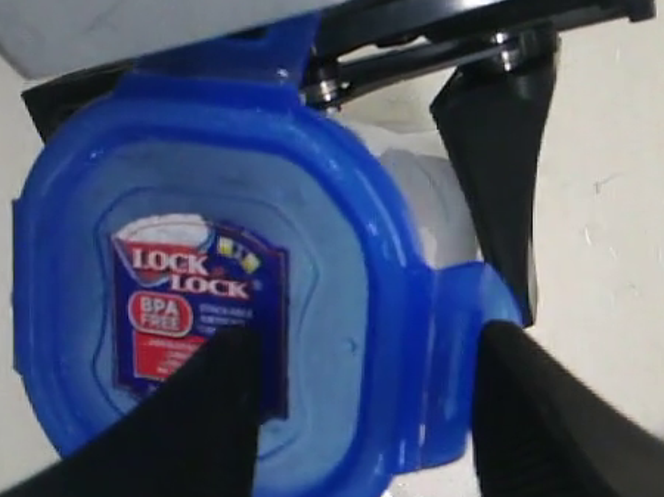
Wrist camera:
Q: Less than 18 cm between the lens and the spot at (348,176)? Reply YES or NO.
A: YES.
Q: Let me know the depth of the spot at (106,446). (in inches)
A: I'd say 3.1 in.
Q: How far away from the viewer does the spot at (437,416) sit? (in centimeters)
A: Estimated at 11.6 cm.
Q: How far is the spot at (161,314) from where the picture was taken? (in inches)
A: That's 4.7 in.
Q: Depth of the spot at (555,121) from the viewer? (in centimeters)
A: Maybe 29.7 cm.
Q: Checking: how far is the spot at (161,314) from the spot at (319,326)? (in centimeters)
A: They're about 2.6 cm apart.
